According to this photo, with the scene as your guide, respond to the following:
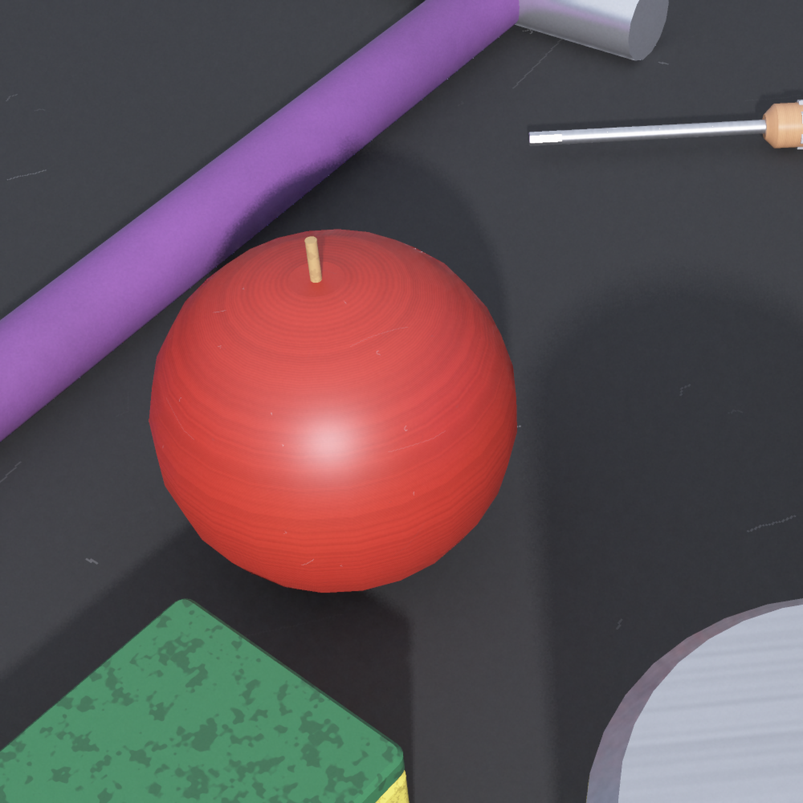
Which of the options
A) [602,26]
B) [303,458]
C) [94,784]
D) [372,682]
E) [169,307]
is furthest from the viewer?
[602,26]

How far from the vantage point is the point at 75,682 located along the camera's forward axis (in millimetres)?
338

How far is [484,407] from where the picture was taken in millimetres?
316

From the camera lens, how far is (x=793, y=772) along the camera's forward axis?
0.606ft

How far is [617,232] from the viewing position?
1.453 feet

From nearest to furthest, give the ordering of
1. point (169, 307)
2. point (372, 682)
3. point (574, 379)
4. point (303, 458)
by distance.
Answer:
point (303, 458) < point (372, 682) < point (574, 379) < point (169, 307)

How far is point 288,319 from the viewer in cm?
30.8

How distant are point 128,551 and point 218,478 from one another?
6.6cm

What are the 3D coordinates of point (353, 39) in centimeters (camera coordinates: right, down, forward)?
(-1.7, -12.8, 53.3)

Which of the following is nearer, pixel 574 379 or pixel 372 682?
pixel 372 682

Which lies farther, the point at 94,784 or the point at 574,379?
the point at 574,379

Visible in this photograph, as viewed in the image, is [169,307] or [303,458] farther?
[169,307]

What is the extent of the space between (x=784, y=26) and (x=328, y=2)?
16.4cm

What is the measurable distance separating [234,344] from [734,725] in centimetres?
15.1

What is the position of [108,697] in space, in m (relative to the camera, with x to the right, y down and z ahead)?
(-0.057, 0.057, 0.293)

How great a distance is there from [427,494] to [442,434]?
0.013m

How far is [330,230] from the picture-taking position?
33.8 centimetres

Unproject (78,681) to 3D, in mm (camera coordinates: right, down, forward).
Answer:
(-73, 63, 339)

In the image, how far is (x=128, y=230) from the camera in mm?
418

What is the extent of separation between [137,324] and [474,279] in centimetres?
9.6

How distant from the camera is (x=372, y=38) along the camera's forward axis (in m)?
0.533

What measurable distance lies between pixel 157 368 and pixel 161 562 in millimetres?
57

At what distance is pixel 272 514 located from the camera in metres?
0.308
